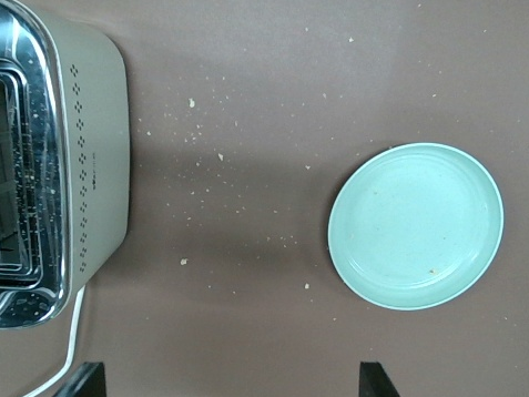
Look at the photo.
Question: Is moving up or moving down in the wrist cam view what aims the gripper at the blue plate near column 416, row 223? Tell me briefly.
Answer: Up.

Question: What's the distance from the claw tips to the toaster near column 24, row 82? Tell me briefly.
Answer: Looks like 24.4 cm.

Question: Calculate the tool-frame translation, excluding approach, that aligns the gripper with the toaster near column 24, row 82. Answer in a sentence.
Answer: It's 15.0 cm left and 13.6 cm up.

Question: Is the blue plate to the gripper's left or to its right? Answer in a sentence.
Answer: For the blue plate, it's right.

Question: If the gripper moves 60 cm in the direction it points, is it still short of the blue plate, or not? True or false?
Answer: false

